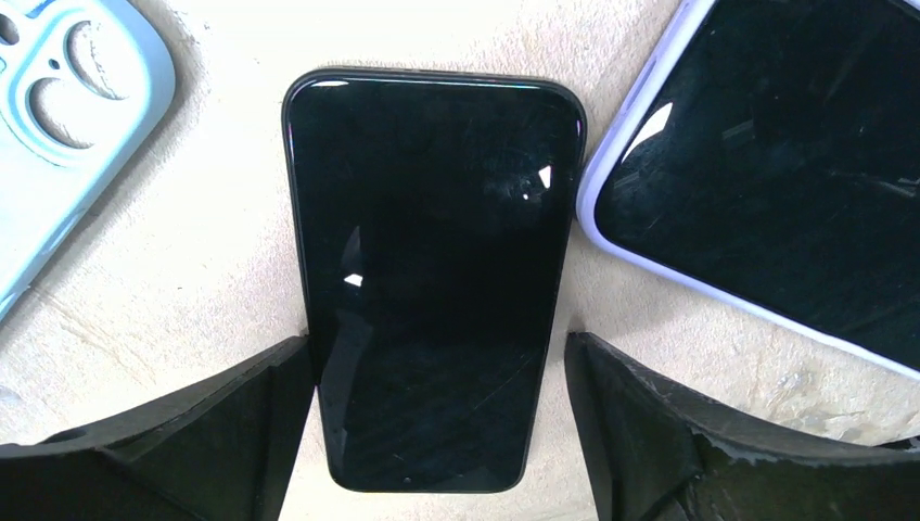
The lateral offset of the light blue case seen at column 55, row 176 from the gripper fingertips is 9.6 centimeters left.
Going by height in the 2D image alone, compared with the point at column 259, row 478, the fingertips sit higher.
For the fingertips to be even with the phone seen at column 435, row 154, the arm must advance 1.3 centimeters.
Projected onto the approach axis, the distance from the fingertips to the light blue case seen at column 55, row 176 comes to 1.3 centimeters.
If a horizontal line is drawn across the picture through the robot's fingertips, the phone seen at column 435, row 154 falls above it.
